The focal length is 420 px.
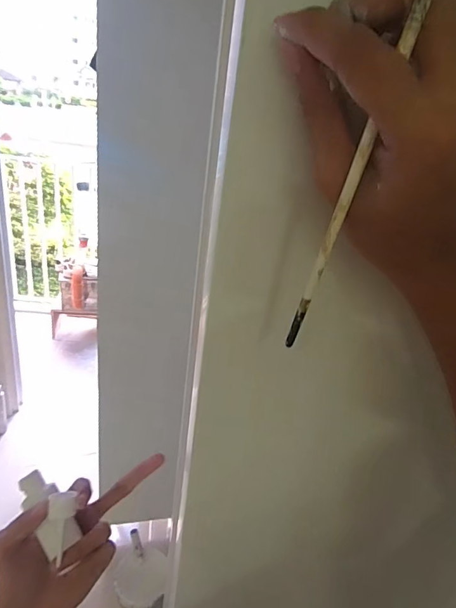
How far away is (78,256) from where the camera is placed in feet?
8.49

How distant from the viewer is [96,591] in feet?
4.49

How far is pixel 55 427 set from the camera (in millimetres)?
2193

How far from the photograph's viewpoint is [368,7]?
6.19 inches

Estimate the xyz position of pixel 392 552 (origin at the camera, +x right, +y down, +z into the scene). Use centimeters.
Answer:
(17.2, 25.6, 45.3)

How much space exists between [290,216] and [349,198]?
0.05 meters

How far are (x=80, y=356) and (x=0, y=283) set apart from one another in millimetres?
943

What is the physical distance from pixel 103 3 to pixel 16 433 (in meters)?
1.91

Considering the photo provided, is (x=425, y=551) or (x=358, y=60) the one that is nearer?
(x=358, y=60)

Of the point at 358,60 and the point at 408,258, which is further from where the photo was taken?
the point at 408,258

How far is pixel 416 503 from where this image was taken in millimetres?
422

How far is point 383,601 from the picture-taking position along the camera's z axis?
0.47 m

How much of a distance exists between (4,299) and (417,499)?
184.4cm

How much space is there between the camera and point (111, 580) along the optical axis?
1374 mm

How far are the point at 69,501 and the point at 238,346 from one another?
0.23 meters

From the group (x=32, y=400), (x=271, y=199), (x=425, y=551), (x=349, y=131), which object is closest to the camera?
(x=349, y=131)

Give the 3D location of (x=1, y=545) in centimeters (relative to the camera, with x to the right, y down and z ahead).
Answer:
(-19.3, 20.5, 37.5)

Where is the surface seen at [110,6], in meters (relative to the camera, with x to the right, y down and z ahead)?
(-0.246, -0.628, 0.843)

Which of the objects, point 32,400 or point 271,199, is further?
point 32,400

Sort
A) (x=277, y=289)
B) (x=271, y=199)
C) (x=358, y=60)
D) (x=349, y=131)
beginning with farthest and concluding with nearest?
(x=277, y=289), (x=271, y=199), (x=349, y=131), (x=358, y=60)

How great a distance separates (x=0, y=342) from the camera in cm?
189.1

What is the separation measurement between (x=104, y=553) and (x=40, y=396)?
2.15 metres

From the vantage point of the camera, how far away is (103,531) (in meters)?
0.41
